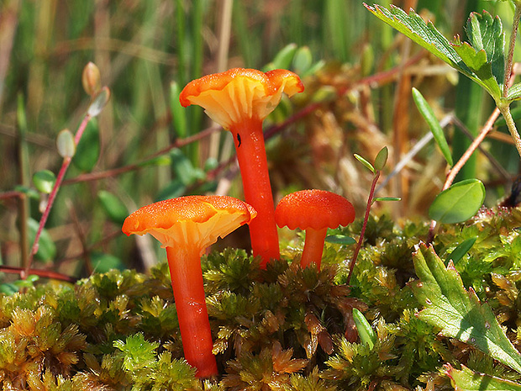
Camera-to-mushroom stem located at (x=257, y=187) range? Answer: ~4.8 inches
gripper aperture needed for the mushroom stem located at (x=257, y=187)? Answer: ~0.2 inches
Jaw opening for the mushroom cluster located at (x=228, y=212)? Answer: ~1.3 inches
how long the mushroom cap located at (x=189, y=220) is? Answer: ~0.7 inches
